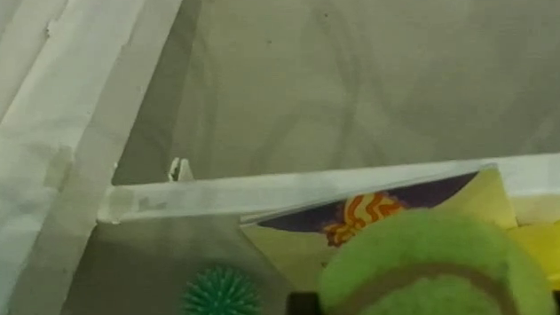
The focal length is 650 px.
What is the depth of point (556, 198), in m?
0.236
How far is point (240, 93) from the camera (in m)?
0.576
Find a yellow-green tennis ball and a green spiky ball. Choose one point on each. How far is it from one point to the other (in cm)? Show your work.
Yellow-green tennis ball: pixel (434, 289), depth ≈ 15.2 cm
Green spiky ball: pixel (221, 295), depth ≈ 28.6 cm
Gap in the image plane ≈ 7.1 cm
Depth gap = 28.6 − 15.2 = 13.4 cm
Straight-line distance = √(gap in the image plane² + depth gap²) = √(7.1² + 13.4²) = 15.2 cm
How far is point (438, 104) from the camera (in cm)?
55.3
